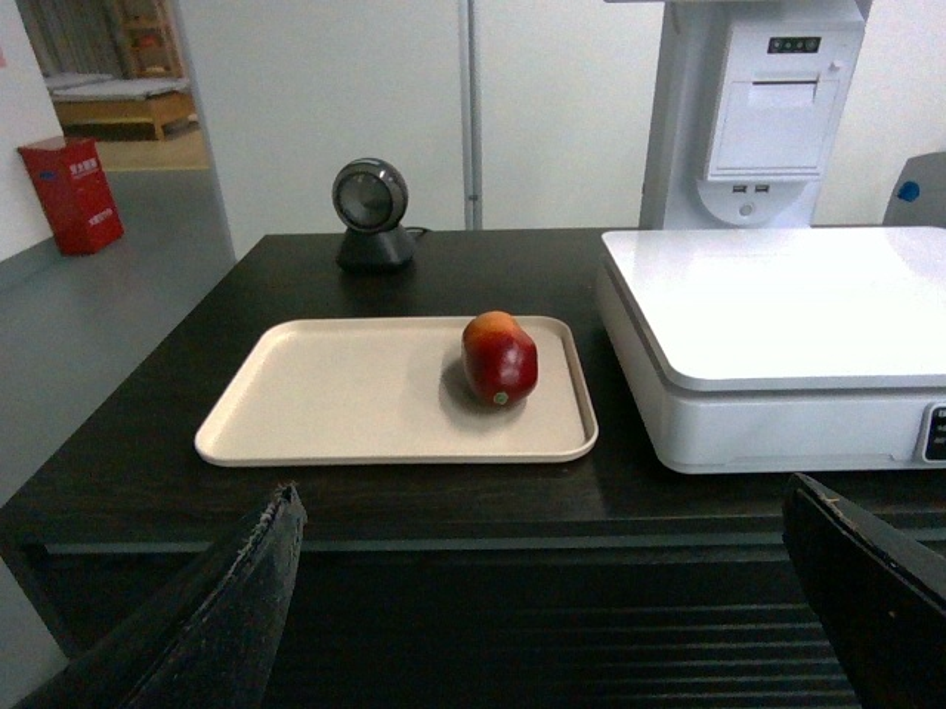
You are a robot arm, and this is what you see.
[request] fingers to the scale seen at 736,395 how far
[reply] approximately 12.2 in
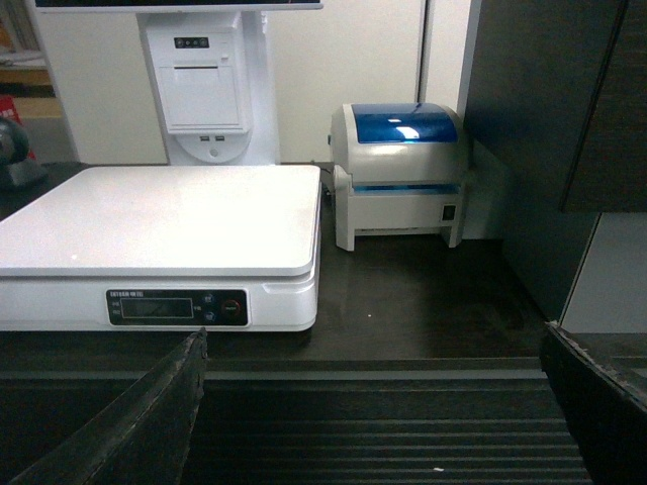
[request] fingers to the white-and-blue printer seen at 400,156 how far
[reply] approximately 16.8 in
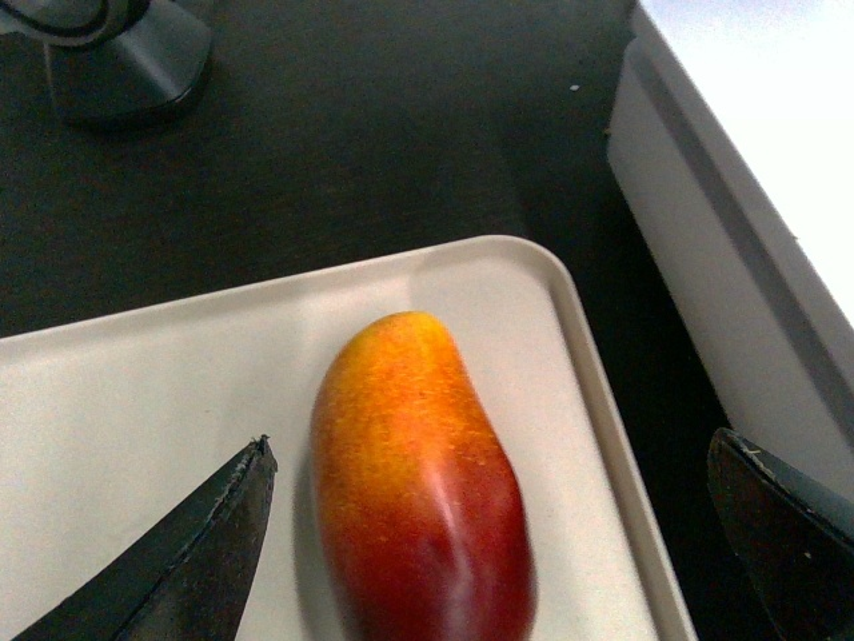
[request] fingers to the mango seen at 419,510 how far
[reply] approximately 1.8 in
